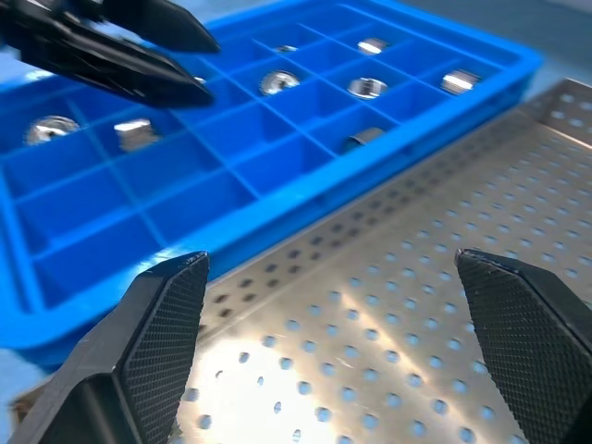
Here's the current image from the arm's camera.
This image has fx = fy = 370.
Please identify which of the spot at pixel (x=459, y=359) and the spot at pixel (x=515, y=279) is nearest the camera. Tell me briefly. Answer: Looks like the spot at pixel (x=515, y=279).
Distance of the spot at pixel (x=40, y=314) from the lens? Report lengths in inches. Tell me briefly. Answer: 5.8 in from the camera.
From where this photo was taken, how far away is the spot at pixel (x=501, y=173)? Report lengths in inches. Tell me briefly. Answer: 10.8 in, roughly.
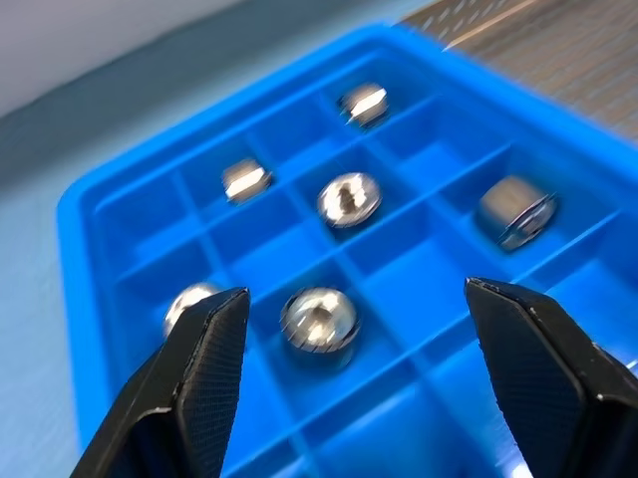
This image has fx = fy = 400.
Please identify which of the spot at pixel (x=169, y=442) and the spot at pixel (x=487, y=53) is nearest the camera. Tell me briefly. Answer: Looks like the spot at pixel (x=169, y=442).
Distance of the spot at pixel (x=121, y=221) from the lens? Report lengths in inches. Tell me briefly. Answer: 9.1 in from the camera.
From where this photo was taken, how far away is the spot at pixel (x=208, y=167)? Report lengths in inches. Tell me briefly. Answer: 9.4 in, roughly.
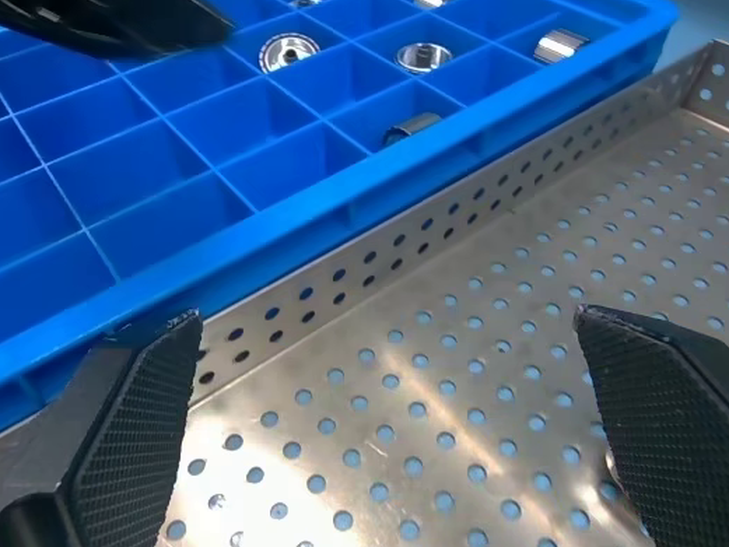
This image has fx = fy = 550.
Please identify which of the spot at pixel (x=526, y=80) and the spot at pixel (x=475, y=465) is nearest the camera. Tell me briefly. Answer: Looks like the spot at pixel (x=475, y=465).
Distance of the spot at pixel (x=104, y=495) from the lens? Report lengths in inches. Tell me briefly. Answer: 2.4 in from the camera.
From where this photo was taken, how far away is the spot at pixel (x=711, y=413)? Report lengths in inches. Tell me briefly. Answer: 2.8 in, roughly.
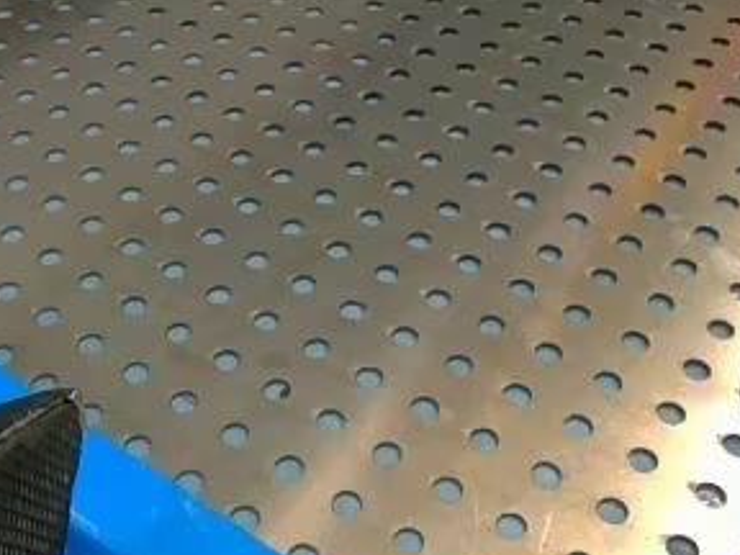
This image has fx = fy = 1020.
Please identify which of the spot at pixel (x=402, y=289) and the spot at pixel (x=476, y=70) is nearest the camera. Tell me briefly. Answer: Looks like the spot at pixel (x=402, y=289).
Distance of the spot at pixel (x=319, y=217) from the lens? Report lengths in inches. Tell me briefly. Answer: 11.6 in from the camera.
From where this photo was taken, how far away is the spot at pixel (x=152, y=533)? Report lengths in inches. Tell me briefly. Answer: 5.2 in, roughly.
